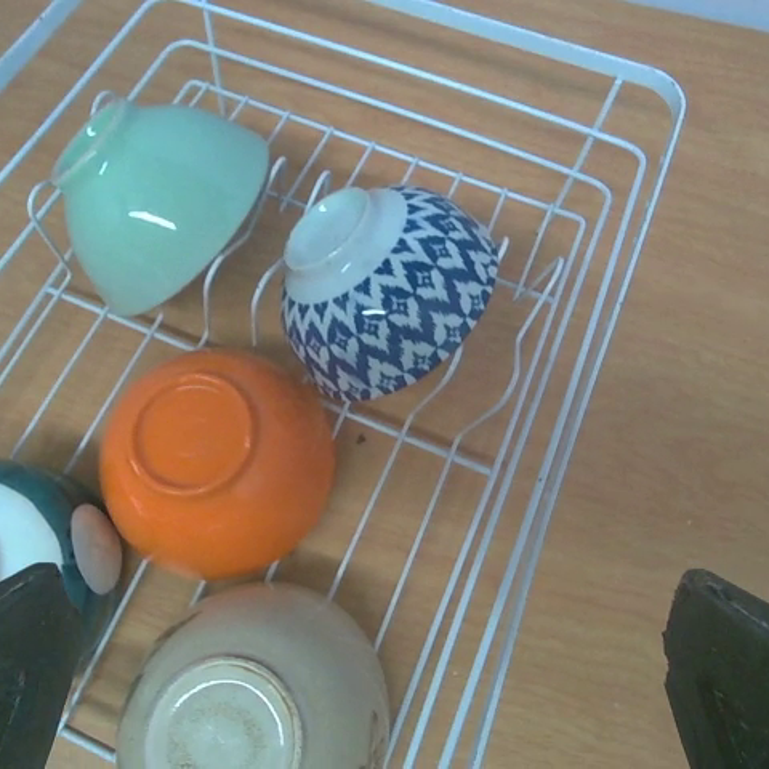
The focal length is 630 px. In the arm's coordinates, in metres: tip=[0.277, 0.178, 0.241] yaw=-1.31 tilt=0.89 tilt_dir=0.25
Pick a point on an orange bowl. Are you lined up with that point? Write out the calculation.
Orange bowl: pixel (217, 444)
Spot straight below the gripper: (368, 648)
Gap right in the picture ≈ -0.065 m
Gap up in the picture ≈ 0.081 m
Picture right, in the arm's axes = (cos(yaw), sin(yaw)) = (cos(-1.31), sin(-1.31)) = (0.258, -0.966)
Picture up, in the arm's axes = (-sin(yaw), cos(yaw)) = (0.966, 0.258)
Move = gap right × picture right + gap up × picture up = -0.065 × (0.258, -0.966) + 0.081 × (0.966, 0.258) = (0.061, 0.084) m
New position = tip + move = (0.277, 0.178) + (0.061, 0.084) = (0.338, 0.262) m
Length of the move = √(0.061² + 0.084²) = 0.104 m
Lined up (within 0.02 m)? 0.104 ≥ 0.02, so no
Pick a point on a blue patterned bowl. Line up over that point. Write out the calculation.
Blue patterned bowl: pixel (391, 268)
Spot straight below the gripper: (368, 648)
Gap right in the picture ≈ 0.010 m
Gap up in the picture ≈ 0.146 m
Picture right, in the arm's axes = (cos(yaw), sin(yaw)) = (cos(-1.31), sin(-1.31)) = (0.258, -0.966)
Picture up, in the arm's axes = (-sin(yaw), cos(yaw)) = (0.966, 0.258)
Move = gap right × picture right + gap up × picture up = 0.010 × (0.258, -0.966) + 0.146 × (0.966, 0.258) = (0.144, 0.028) m
New position = tip + move = (0.277, 0.178) + (0.144, 0.028) = (0.421, 0.206) m
Length of the move = √(0.144² + 0.028²) = 0.147 m
Lined up before moving (within 0.02 m)? 0.147 ≥ 0.02, so no
